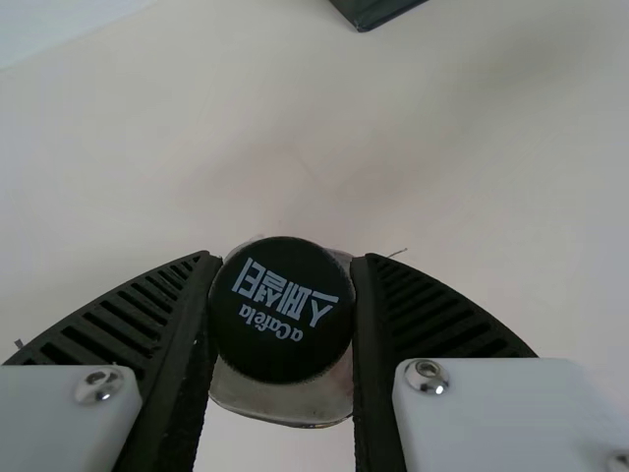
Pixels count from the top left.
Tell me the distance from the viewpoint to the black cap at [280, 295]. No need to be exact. About 10 cm.
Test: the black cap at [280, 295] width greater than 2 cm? Yes.
